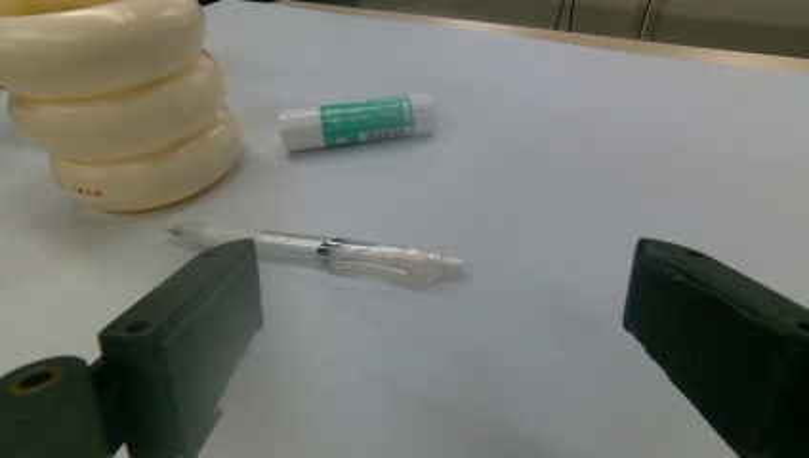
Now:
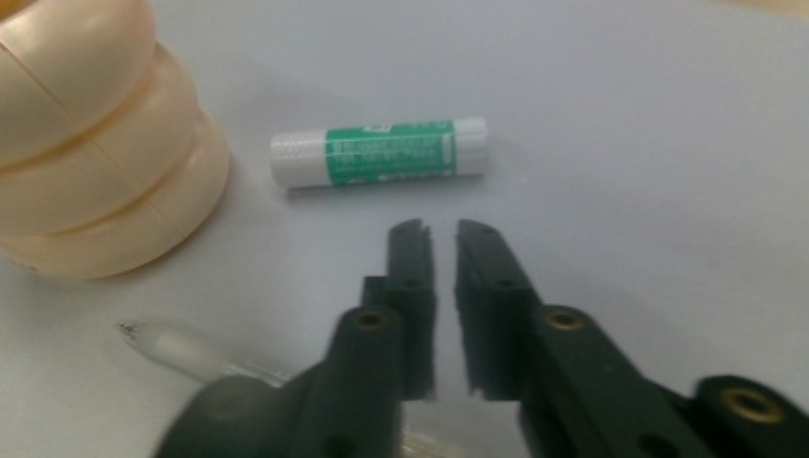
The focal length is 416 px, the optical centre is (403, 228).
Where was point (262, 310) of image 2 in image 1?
[279, 216]
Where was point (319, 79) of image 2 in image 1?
[303, 97]
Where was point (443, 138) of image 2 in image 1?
[403, 104]
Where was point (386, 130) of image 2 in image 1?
[362, 102]
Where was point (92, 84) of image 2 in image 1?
[177, 43]
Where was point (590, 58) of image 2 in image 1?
[498, 75]
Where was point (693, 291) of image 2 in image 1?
[579, 176]
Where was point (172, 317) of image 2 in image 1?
[207, 228]
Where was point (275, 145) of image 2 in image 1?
[283, 118]
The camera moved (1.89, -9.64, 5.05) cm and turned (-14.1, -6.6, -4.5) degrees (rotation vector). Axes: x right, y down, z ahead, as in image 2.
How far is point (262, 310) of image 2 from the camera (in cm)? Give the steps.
Same point in image 1: (279, 216)
Lens distortion: small
With the camera's turn undone = (279, 216) rotated by (14.1, 6.6, 4.5) degrees = (331, 104)
Parallax in y = 104 - 310 = -206 px
Pixels from centre = 104 - 228 = -124 px
Depth = (focal length · move down - pixels from centre · move ahead) / parallax = (416 · (-9.64) - (-124) · 5.05) / (-206) = (-4010.24 - (-626.2)) / (-206) = -3384.04 / (-206) = 16.4 cm
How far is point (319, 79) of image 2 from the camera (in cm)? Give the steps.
Same point in image 1: (303, 97)
Lens distortion: small
With the camera's turn undone = (303, 97) rotated by (14.1, 6.6, 4.5) degrees = (360, -30)
Parallax in y = -30 - 79 = -109 px
Pixels from centre = -30 - 228 = -258 px
Depth = (focal length · move down - pixels from centre · move ahead) / parallax = (416 · (-9.64) - (-258) · 5.05) / (-109) = (-4010.24 - (-1302.9)) / (-109) = -2707.34 / (-109) = 24.8 cm
